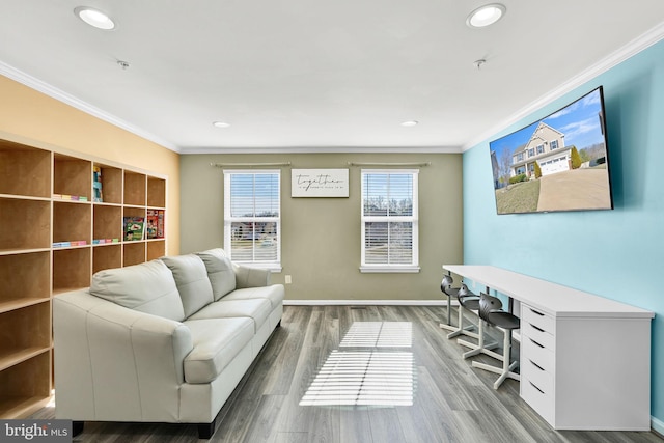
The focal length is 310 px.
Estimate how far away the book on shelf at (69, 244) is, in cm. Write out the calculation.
Edge pixels: (52, 245), (87, 243)
True size ≈ 27.4 cm
Size in pixels = √((87 - 52)² + (245 - 243)²) = 35 px
Distance from the camera = focal length × true size / size in pixels = 310 × 27.4 / 35 = 242.7 cm
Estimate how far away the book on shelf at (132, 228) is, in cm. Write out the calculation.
Edge pixels: (133, 216), (133, 240)
True size ≈ 26.2 cm
Size in pixels = 240 - 216 = 24 px
Distance from the camera = focal length × true size / size in pixels = 310 × 26.2 / 24 = 338.4 cm
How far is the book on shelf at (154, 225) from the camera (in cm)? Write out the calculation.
Edge pixels: (156, 209), (155, 238)
True size ≈ 35.5 cm
Size in pixels = √((156 - 155)² + (238 - 209)²) = 29 px
Distance from the camera = focal length × true size / size in pixels = 310 × 35.5 / 29 = 379.5 cm
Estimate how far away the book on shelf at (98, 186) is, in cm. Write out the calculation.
Edge pixels: (96, 166), (98, 202)
True size ≈ 33.7 cm
Size in pixels = √((98 - 96)² + (202 - 166)²) = 36 px
Distance from the camera = focal length × true size / size in pixels = 310 × 33.7 / 36 = 290.2 cm
